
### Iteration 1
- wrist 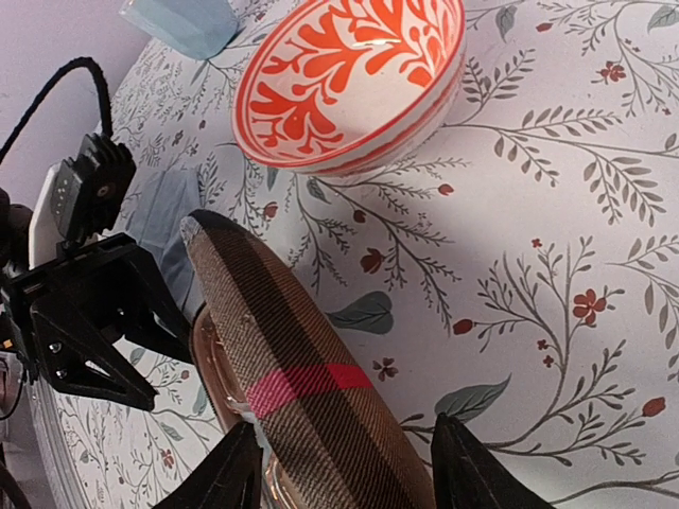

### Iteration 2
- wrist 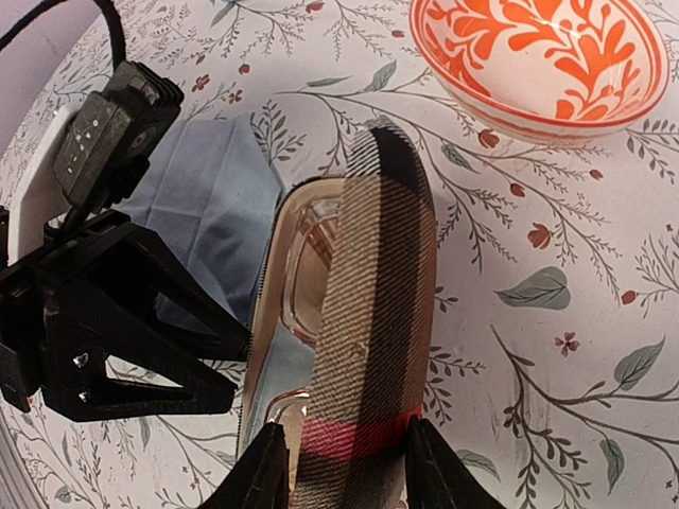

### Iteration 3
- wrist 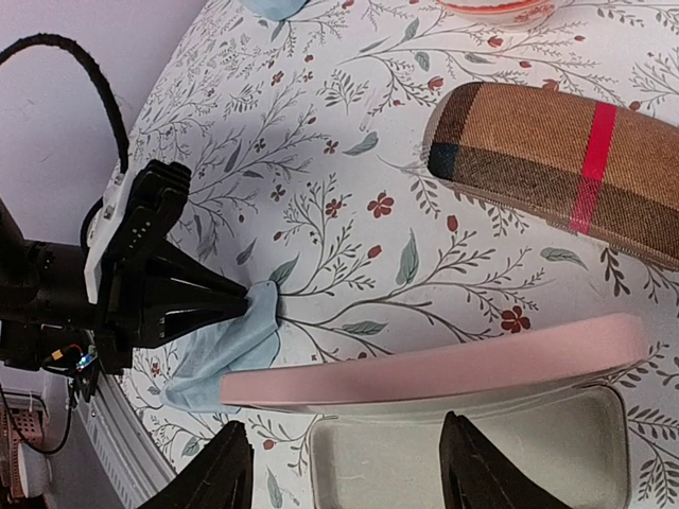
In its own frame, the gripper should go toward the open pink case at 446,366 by 2.8 cm right and 1.9 cm up.
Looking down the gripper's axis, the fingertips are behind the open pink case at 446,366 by 0.9 cm.
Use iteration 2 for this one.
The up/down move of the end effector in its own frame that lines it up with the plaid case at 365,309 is 4.3 cm up.
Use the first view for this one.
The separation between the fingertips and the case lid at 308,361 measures 2.7 cm.
